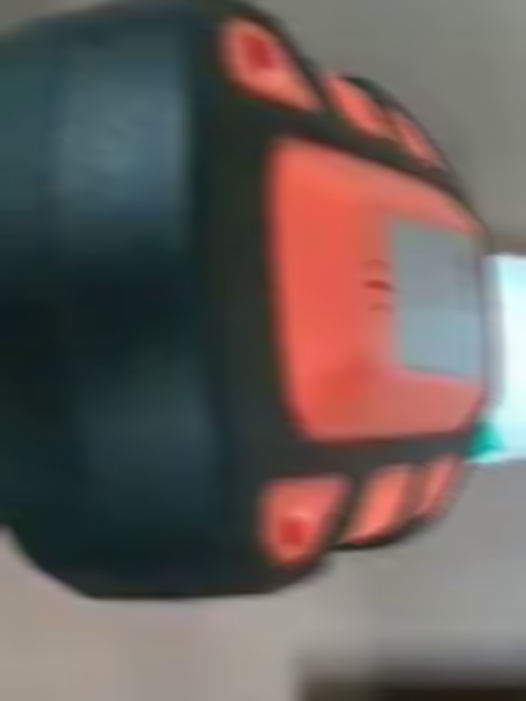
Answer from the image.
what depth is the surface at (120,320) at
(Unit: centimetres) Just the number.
7.7
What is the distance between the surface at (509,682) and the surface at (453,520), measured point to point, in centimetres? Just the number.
4.2
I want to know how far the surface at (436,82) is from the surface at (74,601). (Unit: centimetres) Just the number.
17.8
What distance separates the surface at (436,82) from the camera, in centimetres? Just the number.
25.8
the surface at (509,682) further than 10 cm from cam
Yes.
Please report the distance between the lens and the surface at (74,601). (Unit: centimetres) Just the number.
29.1
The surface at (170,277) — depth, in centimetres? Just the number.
7.7
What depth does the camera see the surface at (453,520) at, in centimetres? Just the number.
25.1
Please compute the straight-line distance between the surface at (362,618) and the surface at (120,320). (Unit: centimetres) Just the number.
19.8
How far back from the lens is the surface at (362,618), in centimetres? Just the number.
25.8
